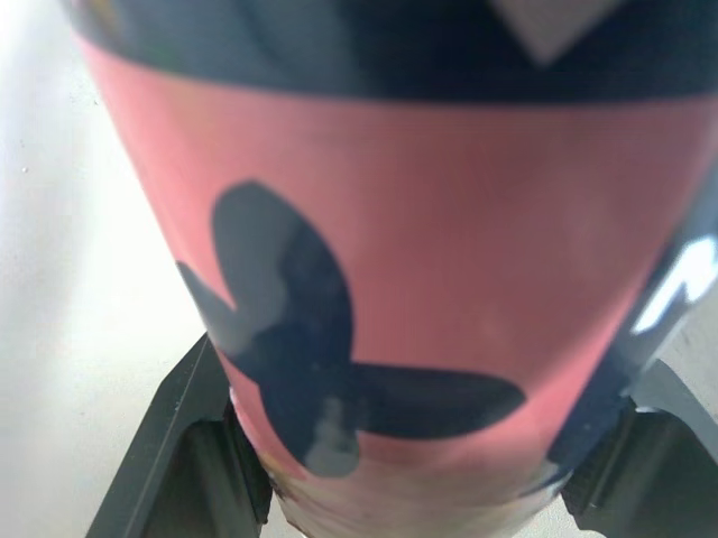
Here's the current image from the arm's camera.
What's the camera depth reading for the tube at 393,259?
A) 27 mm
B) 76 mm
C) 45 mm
C)
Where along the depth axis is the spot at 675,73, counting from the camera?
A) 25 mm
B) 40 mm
B)
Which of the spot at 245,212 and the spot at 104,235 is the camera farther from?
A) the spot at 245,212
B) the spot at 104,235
B)
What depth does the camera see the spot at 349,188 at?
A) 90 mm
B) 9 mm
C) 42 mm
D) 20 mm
C)
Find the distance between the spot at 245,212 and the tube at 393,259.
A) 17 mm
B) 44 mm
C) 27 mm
A)
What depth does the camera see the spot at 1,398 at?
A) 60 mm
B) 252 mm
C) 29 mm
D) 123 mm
D)
